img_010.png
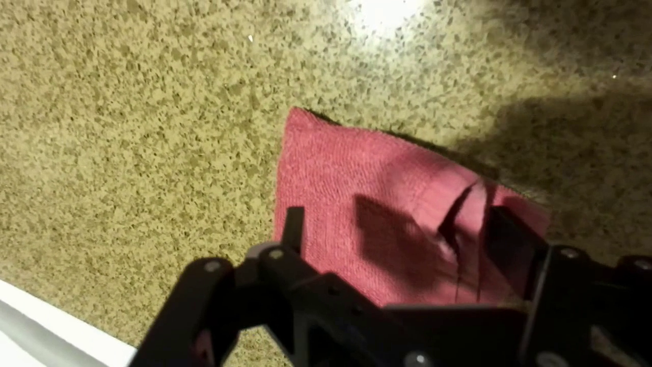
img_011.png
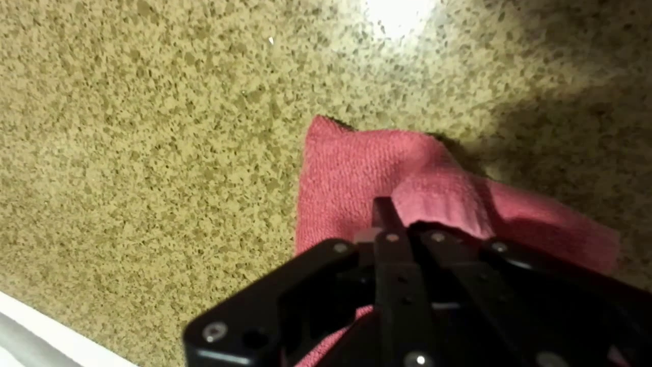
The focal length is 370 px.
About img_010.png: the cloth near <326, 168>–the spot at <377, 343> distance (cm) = 13.4
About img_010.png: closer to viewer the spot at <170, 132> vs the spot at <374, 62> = spot at <374, 62>
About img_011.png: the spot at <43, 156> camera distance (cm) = 30.3
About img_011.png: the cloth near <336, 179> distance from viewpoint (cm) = 20.1
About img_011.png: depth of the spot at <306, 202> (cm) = 21.2
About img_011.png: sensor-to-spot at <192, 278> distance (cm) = 28.1
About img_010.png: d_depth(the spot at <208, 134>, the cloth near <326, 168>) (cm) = 5.7
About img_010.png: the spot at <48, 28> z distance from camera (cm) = 27.7
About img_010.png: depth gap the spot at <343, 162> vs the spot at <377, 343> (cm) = 11.8
